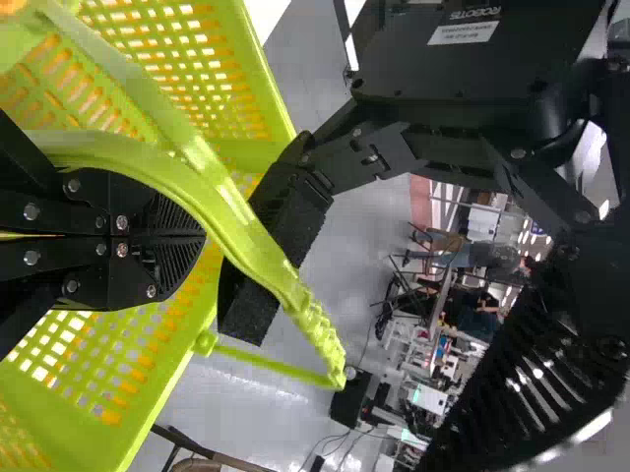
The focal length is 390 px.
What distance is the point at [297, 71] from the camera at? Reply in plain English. 205.7 cm from the camera.
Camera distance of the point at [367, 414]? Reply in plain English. It's roughly 416.7 cm from the lens.
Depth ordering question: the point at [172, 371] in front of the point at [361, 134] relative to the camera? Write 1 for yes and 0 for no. 0
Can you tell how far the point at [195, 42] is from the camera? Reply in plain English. Looks like 32.7 cm.
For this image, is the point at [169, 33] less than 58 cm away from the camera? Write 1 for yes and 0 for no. 1
